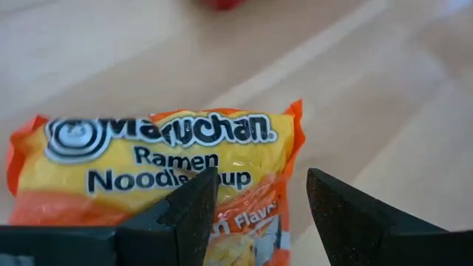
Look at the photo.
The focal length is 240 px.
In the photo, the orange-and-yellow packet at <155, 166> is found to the left of the gripper.
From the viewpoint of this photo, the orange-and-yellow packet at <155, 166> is 3.8 inches away.
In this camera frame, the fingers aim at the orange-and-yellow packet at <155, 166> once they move up.
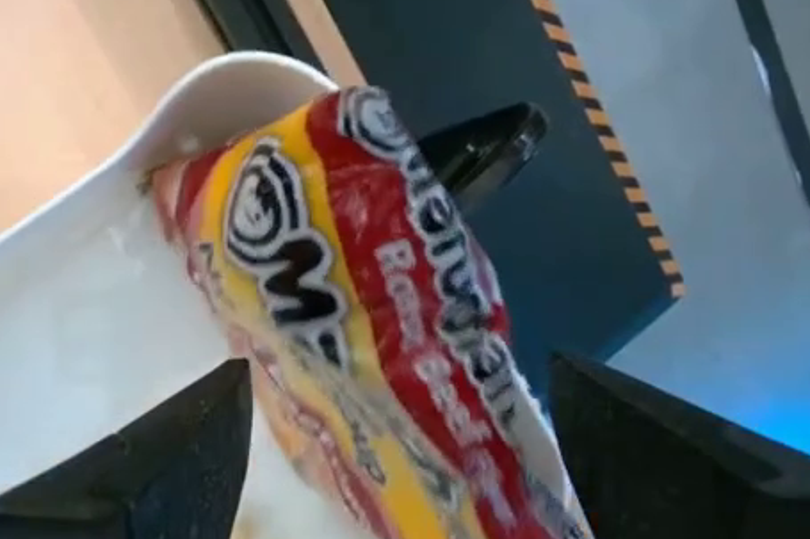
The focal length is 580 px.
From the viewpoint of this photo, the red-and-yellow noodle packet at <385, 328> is 3.6 inches away.
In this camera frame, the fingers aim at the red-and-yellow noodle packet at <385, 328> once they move up.
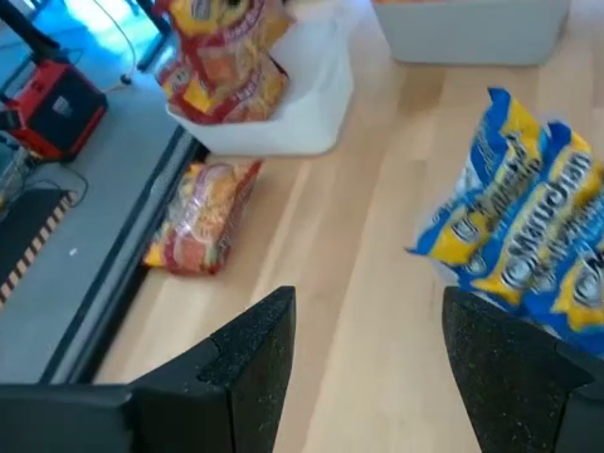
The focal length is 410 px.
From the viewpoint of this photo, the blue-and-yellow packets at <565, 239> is 8.9 inches away.
